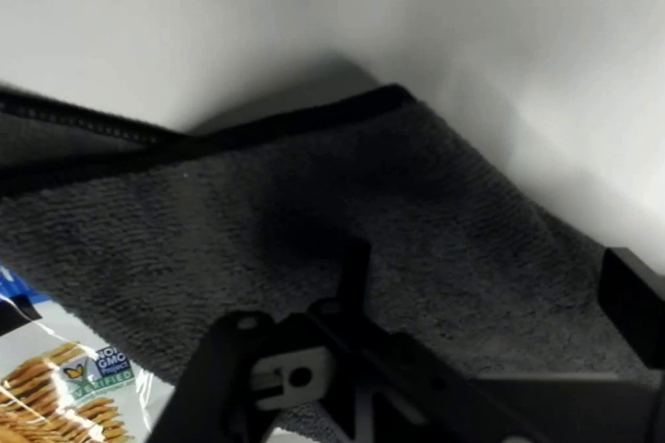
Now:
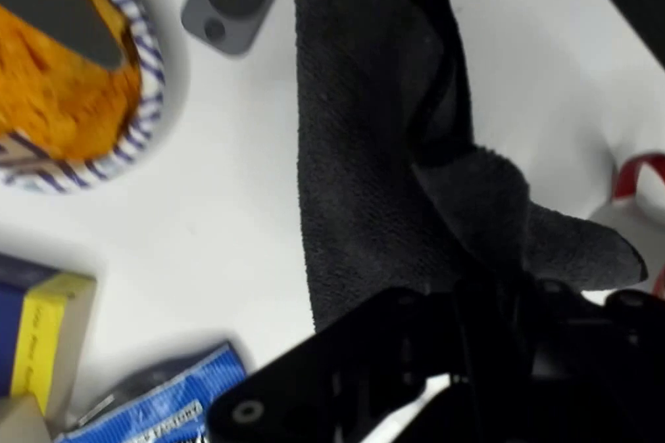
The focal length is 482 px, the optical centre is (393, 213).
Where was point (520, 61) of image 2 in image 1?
out of view
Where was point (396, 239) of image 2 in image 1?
moved
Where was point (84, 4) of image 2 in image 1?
out of view
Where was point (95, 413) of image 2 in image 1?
out of view
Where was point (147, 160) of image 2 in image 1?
out of view
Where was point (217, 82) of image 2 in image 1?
out of view
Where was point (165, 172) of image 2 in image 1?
out of view
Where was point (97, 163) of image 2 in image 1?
out of view
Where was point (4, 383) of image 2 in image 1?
out of view
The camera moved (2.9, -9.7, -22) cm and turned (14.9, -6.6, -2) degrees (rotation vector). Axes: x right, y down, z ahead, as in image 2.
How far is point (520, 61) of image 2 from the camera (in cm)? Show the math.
Match in image 1: out of view, so can't triangulate
Estimated depth ≈ 34.7 cm
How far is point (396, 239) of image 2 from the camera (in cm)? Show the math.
Match in image 1: it moved, so can't triangulate
Estimated depth ≈ 17.0 cm
